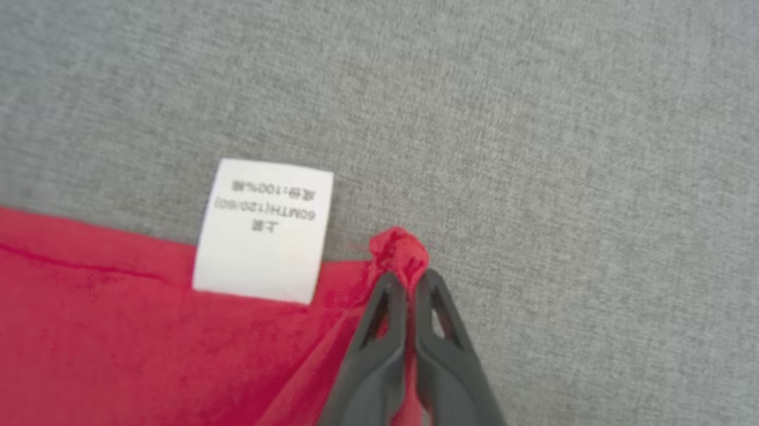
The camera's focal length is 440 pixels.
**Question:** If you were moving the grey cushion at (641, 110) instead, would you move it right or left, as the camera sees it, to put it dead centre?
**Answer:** left

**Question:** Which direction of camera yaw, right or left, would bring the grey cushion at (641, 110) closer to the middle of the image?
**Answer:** right

